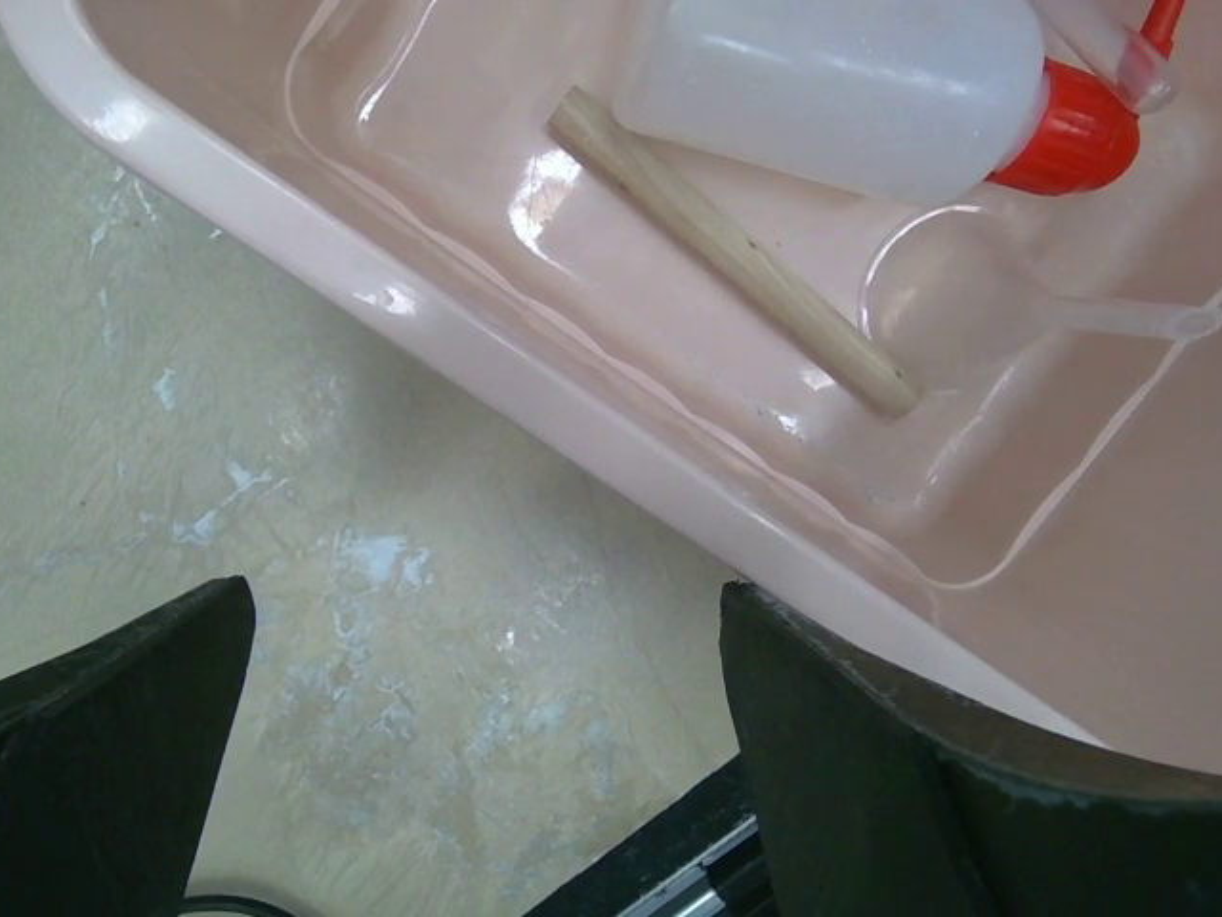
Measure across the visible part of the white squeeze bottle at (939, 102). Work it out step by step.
Real size ~ 14.8 cm
Edge pixels: (615, 102), (1163, 102)
Apparent size = 1163 - 615 = 548 px
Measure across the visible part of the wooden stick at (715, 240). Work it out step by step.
Real size ~ 15.2 cm
Edge pixels: (559, 105), (909, 409)
Apparent size = sqrt((909 - 559)**2 + (409 - 105)**2) = 464 px
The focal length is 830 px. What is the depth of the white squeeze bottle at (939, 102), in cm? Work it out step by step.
Distance = focal length * real size / apparent size = 830 * 14.8 / 548 = 22.4 cm
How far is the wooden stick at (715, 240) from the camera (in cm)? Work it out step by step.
Distance = focal length * real size / apparent size = 830 * 15.2 / 464 = 27.2 cm
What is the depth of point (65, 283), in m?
0.261
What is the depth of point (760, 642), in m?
0.122
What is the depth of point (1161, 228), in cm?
26.8
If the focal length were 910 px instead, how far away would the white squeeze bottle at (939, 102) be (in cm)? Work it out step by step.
Distance = focal length * real size / apparent size = 910 * 14.8 / 548 = 24.6 cm
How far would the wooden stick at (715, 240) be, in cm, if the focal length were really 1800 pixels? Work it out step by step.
Distance = focal length * real size / apparent size = 1800 * 15.2 / 464 = 59.0 cm
